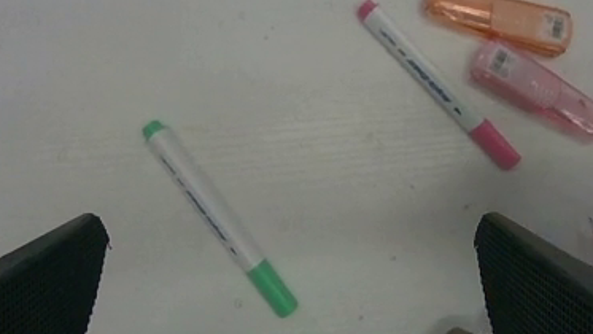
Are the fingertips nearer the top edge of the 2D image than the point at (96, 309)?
Yes.
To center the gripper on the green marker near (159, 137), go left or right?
The green marker near (159, 137) is positioned to the gripper's left.
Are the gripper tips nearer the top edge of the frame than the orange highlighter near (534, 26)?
No.
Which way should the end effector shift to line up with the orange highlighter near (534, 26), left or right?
In the photo, the orange highlighter near (534, 26) is found to the right of the gripper.
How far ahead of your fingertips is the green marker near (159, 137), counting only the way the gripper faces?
Ignoring sideways offset, the green marker near (159, 137) is ahead of the fingertips along the approach axis by 14.3 centimetres.
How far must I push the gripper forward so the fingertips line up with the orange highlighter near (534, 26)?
To be level with the orange highlighter near (534, 26), the gripper must still advance 20.4 centimetres.
